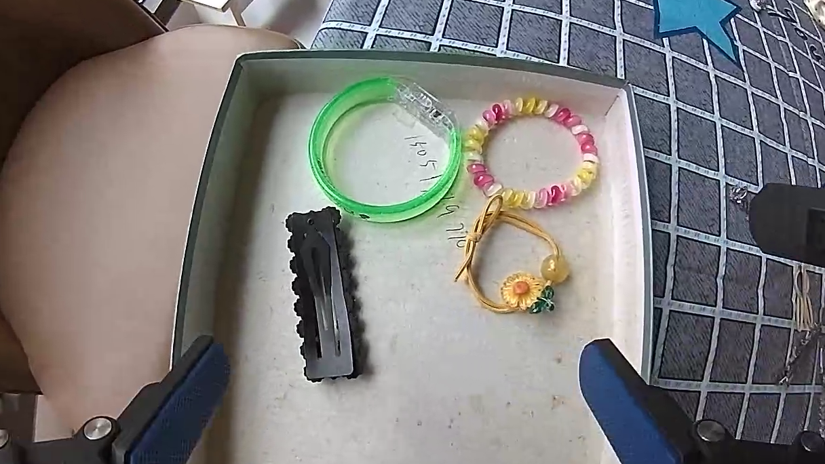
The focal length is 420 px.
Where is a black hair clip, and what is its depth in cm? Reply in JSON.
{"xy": [328, 326], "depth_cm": 18.4}
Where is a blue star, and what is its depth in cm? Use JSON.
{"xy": [686, 5], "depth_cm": 24.4}
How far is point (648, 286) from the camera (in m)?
0.16
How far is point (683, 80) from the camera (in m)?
0.23
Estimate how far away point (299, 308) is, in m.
0.19
